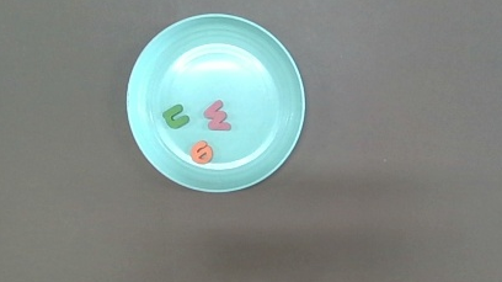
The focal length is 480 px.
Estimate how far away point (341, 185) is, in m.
0.569
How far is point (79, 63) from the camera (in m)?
0.549
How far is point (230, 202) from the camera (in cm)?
57.1
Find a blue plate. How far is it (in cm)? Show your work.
Location: (214, 100)
Opposite edges: (127, 103), (304, 103)
Apparent size = 304 − 127 = 177 px
Actual size ≈ 19.8 cm
Distance = focal length × actual size / apparent size = 480 × 19.8 / 177 = 53.7 cm
